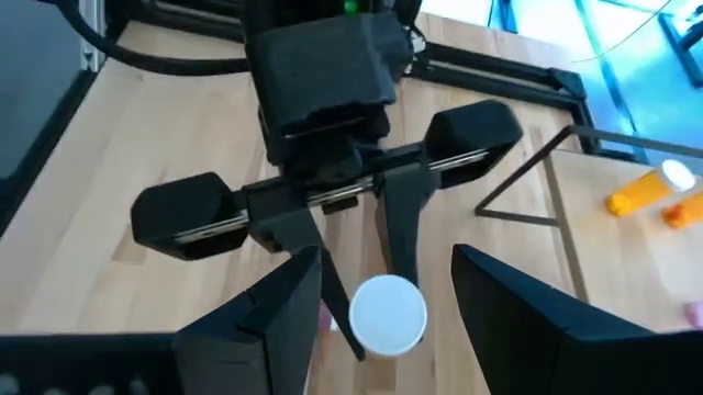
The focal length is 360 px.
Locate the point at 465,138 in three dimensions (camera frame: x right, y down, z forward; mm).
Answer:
(53, -30, 177)

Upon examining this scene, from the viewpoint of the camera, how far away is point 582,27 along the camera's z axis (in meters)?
2.425

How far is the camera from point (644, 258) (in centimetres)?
31.3

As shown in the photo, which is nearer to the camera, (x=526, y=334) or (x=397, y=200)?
(x=526, y=334)

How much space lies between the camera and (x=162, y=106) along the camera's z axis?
451 mm

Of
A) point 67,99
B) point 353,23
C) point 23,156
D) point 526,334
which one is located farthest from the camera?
point 67,99

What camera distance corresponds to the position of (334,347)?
1.190 ft

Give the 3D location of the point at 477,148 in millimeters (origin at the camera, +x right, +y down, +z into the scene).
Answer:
(60, -25, 178)

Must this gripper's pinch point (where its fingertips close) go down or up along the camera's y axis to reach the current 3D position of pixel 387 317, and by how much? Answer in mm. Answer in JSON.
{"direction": "down", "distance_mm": 20}

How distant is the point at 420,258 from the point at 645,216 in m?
0.228

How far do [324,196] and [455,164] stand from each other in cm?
7.1

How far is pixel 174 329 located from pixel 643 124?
2.589 metres

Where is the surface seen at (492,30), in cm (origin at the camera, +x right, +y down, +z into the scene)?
(26.1, -32.7, 68.6)

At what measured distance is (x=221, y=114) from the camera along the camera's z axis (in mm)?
466

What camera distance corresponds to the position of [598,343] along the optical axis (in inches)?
2.00

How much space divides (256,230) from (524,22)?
104.92 inches

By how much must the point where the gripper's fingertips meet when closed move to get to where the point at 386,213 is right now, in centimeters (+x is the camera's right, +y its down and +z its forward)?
(0.3, -1.1, 6.5)

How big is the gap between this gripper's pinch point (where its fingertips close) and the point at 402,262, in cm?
6.6

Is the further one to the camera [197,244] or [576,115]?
[576,115]

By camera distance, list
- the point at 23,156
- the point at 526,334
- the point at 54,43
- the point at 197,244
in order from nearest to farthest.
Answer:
1. the point at 526,334
2. the point at 197,244
3. the point at 23,156
4. the point at 54,43

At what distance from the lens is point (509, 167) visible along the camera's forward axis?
0.531 metres

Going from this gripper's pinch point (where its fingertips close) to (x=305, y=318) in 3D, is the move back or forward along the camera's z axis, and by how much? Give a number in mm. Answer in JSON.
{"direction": "back", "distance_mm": 25}

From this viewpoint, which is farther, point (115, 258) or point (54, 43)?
point (54, 43)

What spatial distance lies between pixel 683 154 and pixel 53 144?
2.238 feet

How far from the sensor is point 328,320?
14.32 inches

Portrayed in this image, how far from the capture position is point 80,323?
1.064 feet

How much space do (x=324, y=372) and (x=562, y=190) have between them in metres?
0.288
